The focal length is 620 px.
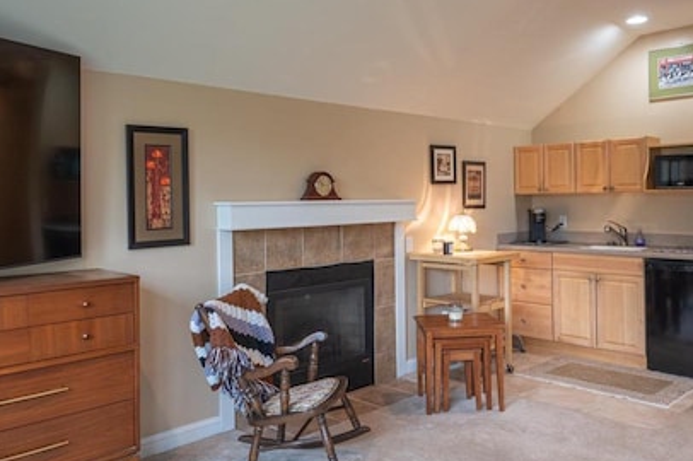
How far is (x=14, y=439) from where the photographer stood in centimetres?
249

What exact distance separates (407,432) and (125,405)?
5.16ft

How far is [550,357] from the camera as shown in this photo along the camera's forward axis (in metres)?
5.14

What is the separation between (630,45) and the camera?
5.34 meters

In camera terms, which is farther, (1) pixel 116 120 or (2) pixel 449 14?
(2) pixel 449 14

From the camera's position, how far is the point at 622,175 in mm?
5127

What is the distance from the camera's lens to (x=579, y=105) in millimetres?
5722

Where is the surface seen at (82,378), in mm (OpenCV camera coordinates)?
(-1093, 608, 2666)

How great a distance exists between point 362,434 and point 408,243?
1.73m

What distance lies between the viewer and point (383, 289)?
4606 millimetres

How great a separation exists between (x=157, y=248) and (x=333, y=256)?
1262 millimetres

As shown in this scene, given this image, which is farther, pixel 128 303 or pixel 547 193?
pixel 547 193

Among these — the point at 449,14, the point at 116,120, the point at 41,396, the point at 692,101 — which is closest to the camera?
the point at 41,396

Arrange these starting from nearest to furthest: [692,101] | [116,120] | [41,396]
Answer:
1. [41,396]
2. [116,120]
3. [692,101]

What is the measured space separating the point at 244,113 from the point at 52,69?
1.18m

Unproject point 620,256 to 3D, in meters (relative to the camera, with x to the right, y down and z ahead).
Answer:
(2.14, 0.20, 4.79)

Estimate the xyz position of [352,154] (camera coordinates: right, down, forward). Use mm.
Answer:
(45, -549, 4441)

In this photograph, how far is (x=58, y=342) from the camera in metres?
2.58

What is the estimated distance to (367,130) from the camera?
4.54 m

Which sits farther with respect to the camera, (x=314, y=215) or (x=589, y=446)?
(x=314, y=215)

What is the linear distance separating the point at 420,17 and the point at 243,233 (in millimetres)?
1752

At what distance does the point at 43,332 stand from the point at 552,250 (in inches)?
157

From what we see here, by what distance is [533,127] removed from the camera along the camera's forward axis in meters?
6.06
